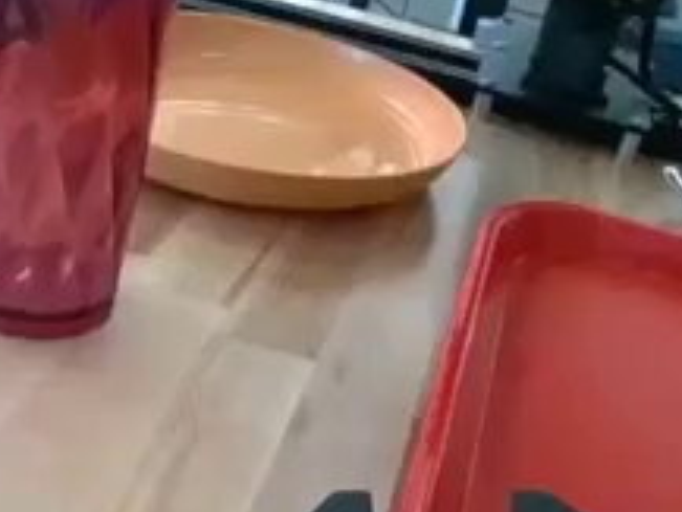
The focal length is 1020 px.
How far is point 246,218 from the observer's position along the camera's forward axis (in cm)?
52.5

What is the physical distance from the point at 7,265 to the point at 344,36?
1.560 ft

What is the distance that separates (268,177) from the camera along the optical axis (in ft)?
1.668

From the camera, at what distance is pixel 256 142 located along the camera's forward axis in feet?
2.023

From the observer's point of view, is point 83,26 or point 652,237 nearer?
point 83,26

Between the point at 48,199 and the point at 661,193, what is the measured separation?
0.443m

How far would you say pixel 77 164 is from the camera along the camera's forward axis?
367 mm

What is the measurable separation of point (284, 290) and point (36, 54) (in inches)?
6.55

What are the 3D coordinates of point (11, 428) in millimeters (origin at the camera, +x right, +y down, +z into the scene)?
(-114, 60, 348)

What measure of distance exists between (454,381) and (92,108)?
165 millimetres

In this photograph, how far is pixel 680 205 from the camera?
66.8cm

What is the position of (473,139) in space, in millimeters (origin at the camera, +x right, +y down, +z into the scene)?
(90, -77, 699)

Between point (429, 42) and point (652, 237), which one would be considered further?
point (429, 42)

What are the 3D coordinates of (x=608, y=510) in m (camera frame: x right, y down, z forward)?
(0.100, 0.095, 0.369)

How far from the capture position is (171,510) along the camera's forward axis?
0.326 meters

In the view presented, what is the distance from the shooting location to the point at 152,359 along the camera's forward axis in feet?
1.308

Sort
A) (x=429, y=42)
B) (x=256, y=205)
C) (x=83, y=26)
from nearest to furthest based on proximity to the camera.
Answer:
1. (x=83, y=26)
2. (x=256, y=205)
3. (x=429, y=42)

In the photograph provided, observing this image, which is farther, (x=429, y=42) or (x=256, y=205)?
(x=429, y=42)

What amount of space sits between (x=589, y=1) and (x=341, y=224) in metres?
0.293

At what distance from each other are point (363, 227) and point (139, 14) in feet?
0.717

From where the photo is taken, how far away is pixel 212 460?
353 mm

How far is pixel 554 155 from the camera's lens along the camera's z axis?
70.0 cm

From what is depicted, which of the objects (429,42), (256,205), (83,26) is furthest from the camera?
(429,42)
